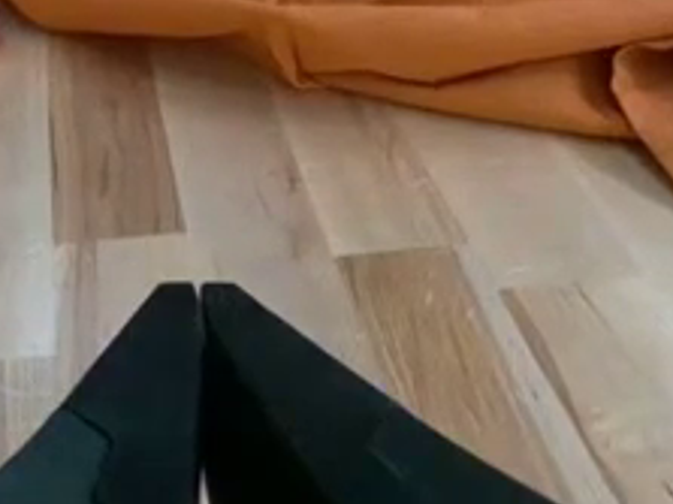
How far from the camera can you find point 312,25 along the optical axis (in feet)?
1.253

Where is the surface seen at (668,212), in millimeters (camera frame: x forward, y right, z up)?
(351, 104, 14)

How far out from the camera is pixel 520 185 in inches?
13.96

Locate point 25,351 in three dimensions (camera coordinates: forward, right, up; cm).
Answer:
(27.5, -8.9, -2.9)

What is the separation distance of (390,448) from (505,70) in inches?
13.36

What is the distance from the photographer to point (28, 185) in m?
0.329

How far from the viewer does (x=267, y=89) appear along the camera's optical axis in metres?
0.387

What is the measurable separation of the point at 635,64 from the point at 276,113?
13.9cm

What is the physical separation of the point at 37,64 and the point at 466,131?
0.171 m

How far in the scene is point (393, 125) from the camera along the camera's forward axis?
0.376 metres

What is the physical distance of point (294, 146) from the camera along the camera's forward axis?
0.359m

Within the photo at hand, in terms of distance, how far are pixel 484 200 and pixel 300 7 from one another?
10.5cm

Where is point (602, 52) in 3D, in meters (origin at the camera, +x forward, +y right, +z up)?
(0.409, 0.100, 0.079)

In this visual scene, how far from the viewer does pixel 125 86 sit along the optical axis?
15.08 inches

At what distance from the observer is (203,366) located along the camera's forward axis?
85 millimetres

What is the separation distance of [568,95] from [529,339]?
0.403 ft

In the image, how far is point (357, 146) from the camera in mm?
363

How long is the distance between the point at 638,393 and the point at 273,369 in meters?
0.224
